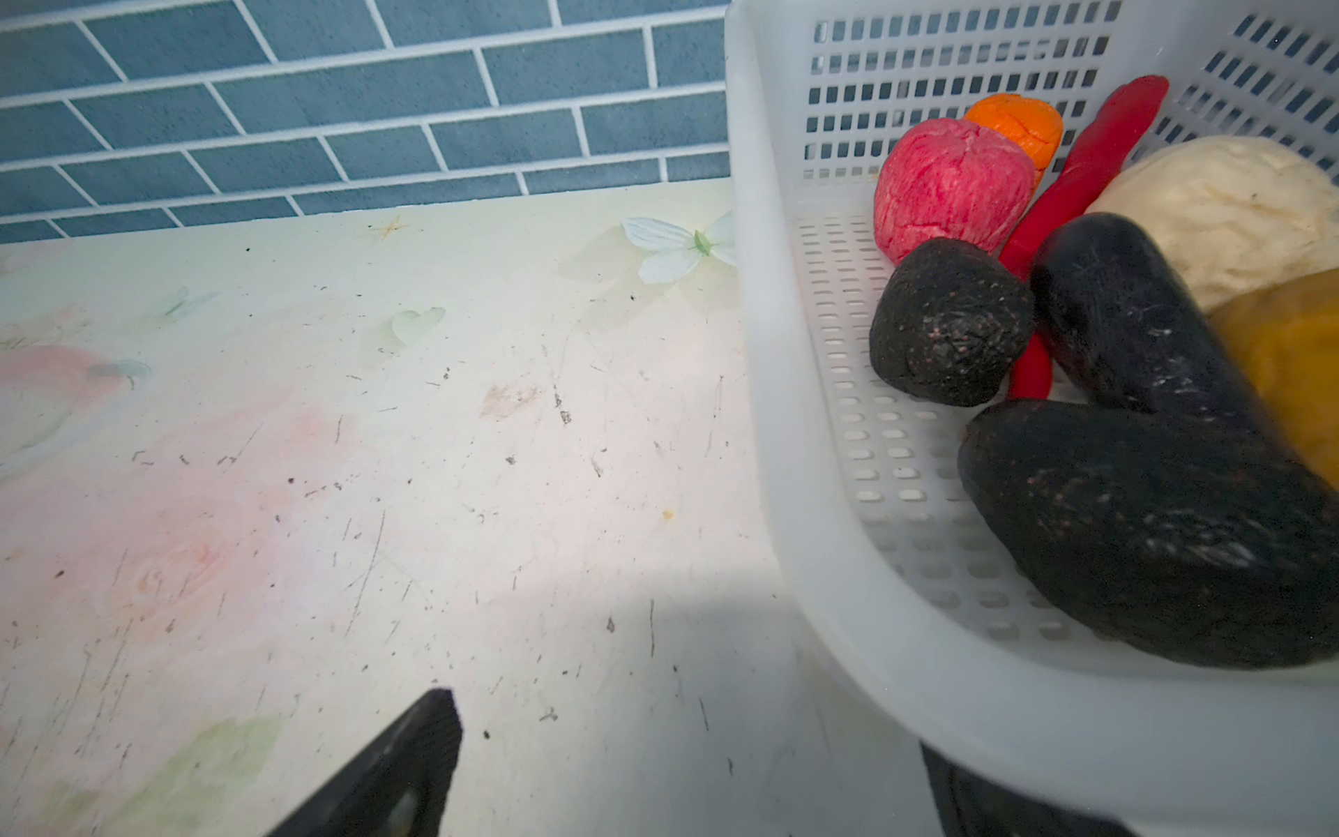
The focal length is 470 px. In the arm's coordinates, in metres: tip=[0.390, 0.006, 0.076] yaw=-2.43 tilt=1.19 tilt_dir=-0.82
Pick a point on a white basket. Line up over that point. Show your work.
White basket: pixel (811, 59)
Where the gripper would land: (698, 766)
Gap right in the picture ≈ 0.081 m
Gap up in the picture ≈ 0.309 m
Picture right, in the arm's axes = (cos(yaw), sin(yaw)) = (cos(-2.43), sin(-2.43)) = (-0.757, -0.653)
Picture up, in the arm's axes = (-sin(yaw), cos(yaw)) = (0.653, -0.757)
Move = gap right × picture right + gap up × picture up = 0.081 × (-0.757, -0.653) + 0.309 × (0.653, -0.757) = (0.140, -0.287) m
Goal = tip + move = (0.390, 0.006) + (0.140, -0.287) = (0.530, -0.281) m
Distance to move = √(0.140² + (-0.287)²) = 0.319 m
Lined up before moving (within 0.02 m)? 0.319 ≥ 0.02, so no
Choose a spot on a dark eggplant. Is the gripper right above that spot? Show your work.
Dark eggplant: pixel (1123, 326)
Where the gripper would land: (698, 766)
Gap right in the picture ≈ 0.159 m
Gap up in the picture ≈ 0.114 m
Picture right, in the arm's axes = (cos(yaw), sin(yaw)) = (cos(-2.43), sin(-2.43)) = (-0.757, -0.653)
Picture up, in the arm's axes = (-sin(yaw), cos(yaw)) = (0.653, -0.757)
Move = gap right × picture right + gap up × picture up = 0.159 × (-0.757, -0.653) + 0.114 × (0.653, -0.757) = (-0.046, -0.190) m
Goal = tip + move = (0.390, 0.006) + (-0.046, -0.190) = (0.344, -0.184) m
Distance to move = √((-0.046)² + (-0.190)²) = 0.195 m
Lined up (within 0.02 m)? 0.195 ≥ 0.02, so no
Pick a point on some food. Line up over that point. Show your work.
Food: pixel (950, 329)
Where the gripper would land: (698, 766)
Gap right in the picture ≈ 0.104 m
Gap up in the picture ≈ 0.124 m
Picture right, in the arm's axes = (cos(yaw), sin(yaw)) = (cos(-2.43), sin(-2.43)) = (-0.757, -0.653)
Picture up, in the arm's axes = (-sin(yaw), cos(yaw)) = (0.653, -0.757)
Move = gap right × picture right + gap up × picture up = 0.104 × (-0.757, -0.653) + 0.124 × (0.653, -0.757) = (0.002, -0.162) m
Goal = tip + move = (0.390, 0.006) + (0.002, -0.162) = (0.392, -0.156) m
Distance to move = √(0.002² + (-0.162)²) = 0.162 m
Lined up before moving (within 0.02 m)? 0.162 ≥ 0.02, so no
